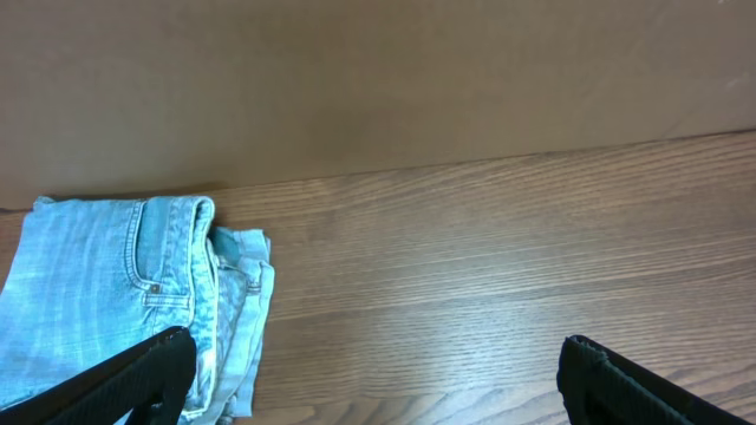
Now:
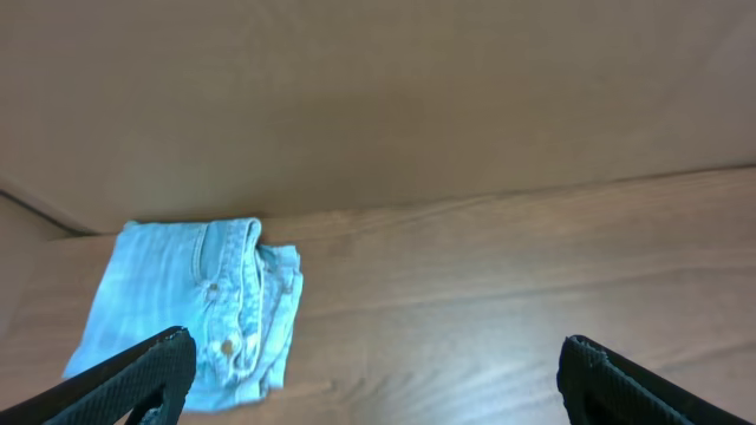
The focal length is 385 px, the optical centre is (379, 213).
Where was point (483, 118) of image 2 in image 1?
[529, 57]
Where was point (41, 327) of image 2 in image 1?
out of view
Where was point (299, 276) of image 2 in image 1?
[269, 270]
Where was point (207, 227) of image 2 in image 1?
[143, 206]
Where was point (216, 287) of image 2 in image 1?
[158, 289]
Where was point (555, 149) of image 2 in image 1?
[617, 101]
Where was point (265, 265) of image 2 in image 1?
[220, 260]
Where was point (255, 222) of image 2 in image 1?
[206, 201]
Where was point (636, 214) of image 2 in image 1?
[702, 184]
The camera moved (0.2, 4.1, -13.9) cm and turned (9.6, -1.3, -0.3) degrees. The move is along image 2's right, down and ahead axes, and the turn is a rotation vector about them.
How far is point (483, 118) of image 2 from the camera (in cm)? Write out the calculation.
Match in image 1: (529, 57)
Lens distortion: small
Corrected for the turn = (529, 57) rotated by (-9.6, 1.3, 0.3) degrees = (532, 128)
Disparity in x = 532 − 483 = 49 px
Pixels from centre = 532 − 379 = 153 px
Depth = (focal length × move right − pixels from centre × move ahead) ÷ disparity = (385 × 0.2 − 153 × (-13.9)) ÷ 49 = (77 − (-2126.7)) ÷ 49 = 2203.7 ÷ 49 = 45.0 cm
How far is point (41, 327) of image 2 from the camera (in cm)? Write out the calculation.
Match in image 1: out of view, so can't triangulate
Depth by eye ≈ 54.7 cm
